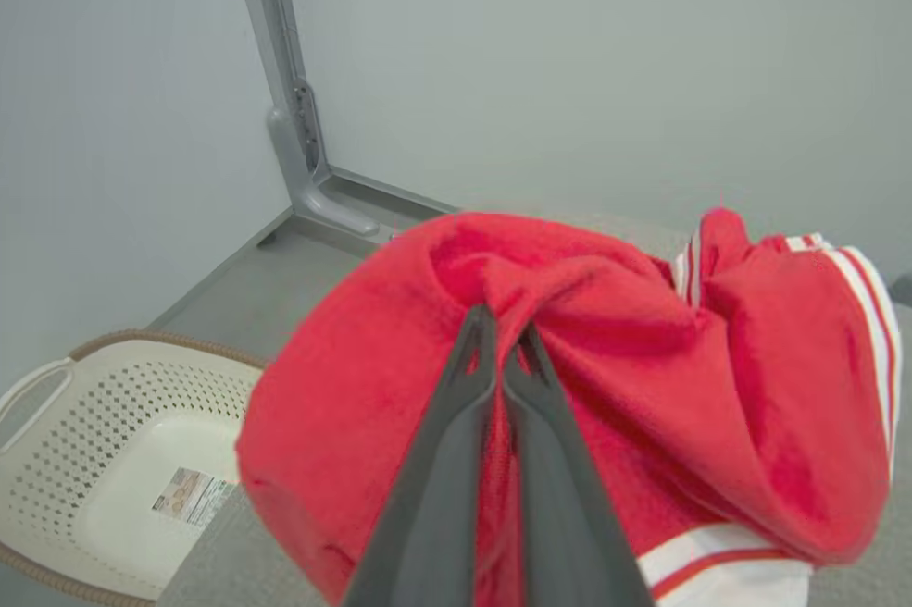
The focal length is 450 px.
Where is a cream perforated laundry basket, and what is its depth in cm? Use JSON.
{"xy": [90, 496], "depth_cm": 49.1}
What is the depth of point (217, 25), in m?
0.52
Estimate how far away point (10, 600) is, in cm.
41.9
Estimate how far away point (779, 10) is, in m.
0.46
